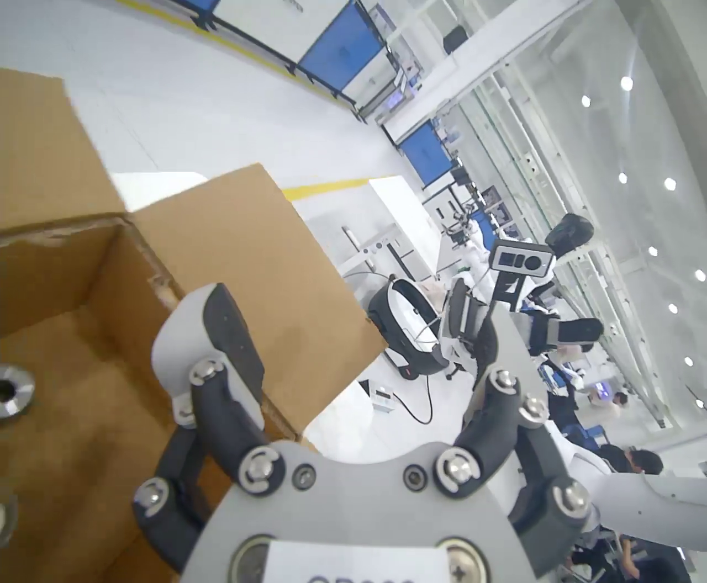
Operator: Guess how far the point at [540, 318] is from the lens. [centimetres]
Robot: 26.1cm
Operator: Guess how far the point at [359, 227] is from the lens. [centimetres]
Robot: 260.2cm
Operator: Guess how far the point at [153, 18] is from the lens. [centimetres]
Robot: 153.0cm
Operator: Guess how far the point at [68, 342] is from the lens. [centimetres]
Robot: 23.7cm
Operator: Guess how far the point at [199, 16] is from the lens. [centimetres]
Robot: 187.1cm
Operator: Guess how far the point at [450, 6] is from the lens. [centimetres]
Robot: 423.5cm
